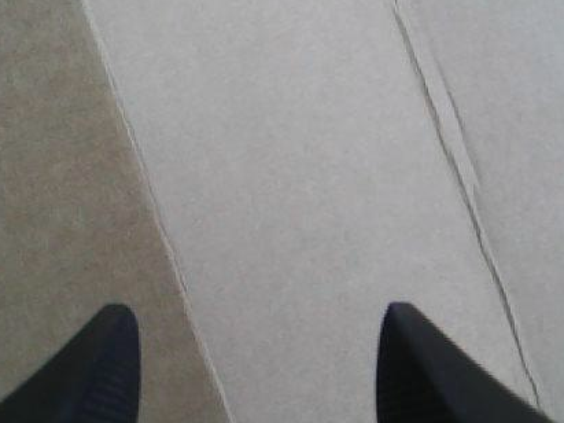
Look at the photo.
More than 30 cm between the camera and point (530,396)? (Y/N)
N

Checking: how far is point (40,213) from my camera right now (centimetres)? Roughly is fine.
25 cm

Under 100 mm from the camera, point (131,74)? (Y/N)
N

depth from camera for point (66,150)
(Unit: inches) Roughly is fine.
10 in

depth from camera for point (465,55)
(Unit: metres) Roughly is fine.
0.23 m

